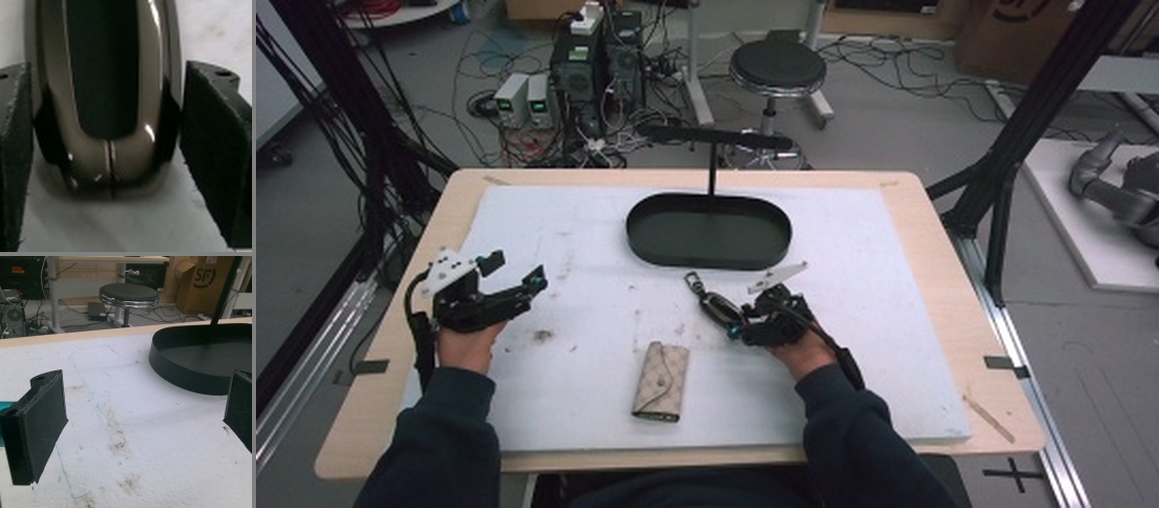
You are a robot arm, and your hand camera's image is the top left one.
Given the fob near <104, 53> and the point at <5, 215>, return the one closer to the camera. The point at <5, 215>.
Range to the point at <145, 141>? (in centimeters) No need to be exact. Approx. 10 centimeters.
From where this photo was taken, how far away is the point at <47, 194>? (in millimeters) Approx. 110 millimeters.
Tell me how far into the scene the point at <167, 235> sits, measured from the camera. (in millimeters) Approx. 108 millimeters.
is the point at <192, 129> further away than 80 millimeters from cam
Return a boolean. True
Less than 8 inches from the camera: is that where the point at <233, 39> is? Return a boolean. True
